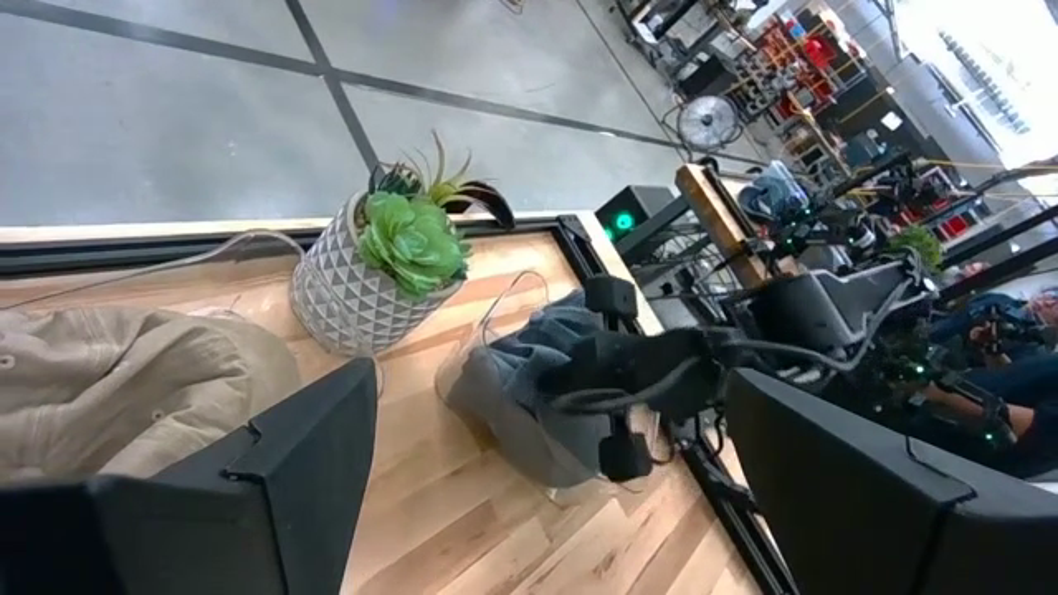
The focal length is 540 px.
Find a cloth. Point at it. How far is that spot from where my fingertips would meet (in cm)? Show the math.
Where the fingertips would meet: at (582, 396), depth ≈ 11.0 cm
Cloth: at (549, 438), depth ≈ 58.2 cm
Forward = object depth - fingertip depth = 58.2 - 11.0 = 47.2 cm
Right of the fingertips ≈ 0.9 cm
Down from the fingertips ≈ 12.9 cm
Straight-line distance = √(forward² + right² + down²) = √(47.2² + 0.9² + 12.9²) = 48.9 cm
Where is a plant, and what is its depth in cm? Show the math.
Location: (414, 248)
Edges: (375, 191), (438, 288)
Apparent span = √((438 - 375)² + (288 - 191)²) = 116 px
Physical span ≈ 10.2 cm
Depth = focal length × physical span / apparent span = 540 × 10.2 / 116 = 47.5 cm
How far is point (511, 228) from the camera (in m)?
0.855
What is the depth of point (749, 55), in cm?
499.6
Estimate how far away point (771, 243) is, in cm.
202.1
